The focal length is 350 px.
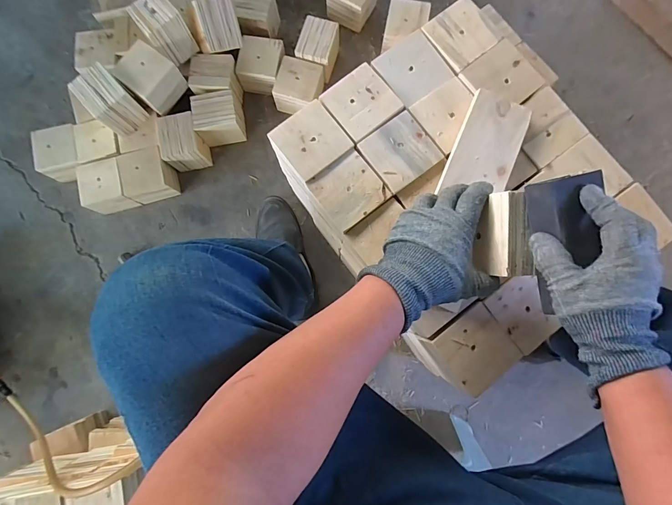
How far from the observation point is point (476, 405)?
0.751 meters

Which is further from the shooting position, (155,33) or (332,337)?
(155,33)

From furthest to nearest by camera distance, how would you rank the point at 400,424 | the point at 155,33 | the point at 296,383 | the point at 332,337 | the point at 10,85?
1. the point at 10,85
2. the point at 155,33
3. the point at 400,424
4. the point at 332,337
5. the point at 296,383

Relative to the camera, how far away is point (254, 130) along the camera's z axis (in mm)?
846

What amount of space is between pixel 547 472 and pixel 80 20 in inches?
53.88

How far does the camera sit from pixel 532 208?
1.218 ft

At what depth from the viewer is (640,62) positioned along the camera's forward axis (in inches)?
33.11

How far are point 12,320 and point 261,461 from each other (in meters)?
0.967

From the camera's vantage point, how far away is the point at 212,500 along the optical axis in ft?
0.636

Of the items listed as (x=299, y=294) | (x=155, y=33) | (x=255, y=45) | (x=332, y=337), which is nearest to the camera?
(x=332, y=337)

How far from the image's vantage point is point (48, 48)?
0.968m

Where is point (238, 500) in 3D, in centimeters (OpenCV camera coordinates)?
(-5.6, 14.2, 20.0)

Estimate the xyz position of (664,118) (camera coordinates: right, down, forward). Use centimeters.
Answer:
(78.1, -31.8, 83.1)

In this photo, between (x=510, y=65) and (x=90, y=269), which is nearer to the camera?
(x=510, y=65)

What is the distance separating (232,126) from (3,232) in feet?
2.188

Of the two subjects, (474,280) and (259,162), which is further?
(259,162)

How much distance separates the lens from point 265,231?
2.476ft

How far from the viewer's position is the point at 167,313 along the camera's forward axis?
0.271m

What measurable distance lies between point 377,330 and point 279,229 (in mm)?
476

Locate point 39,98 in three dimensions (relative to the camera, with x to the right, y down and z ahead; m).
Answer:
(-0.797, -0.414, 0.940)

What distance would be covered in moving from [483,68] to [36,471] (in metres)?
1.001

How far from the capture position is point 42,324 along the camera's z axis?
79.6 centimetres

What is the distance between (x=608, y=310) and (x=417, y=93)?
14.79 inches
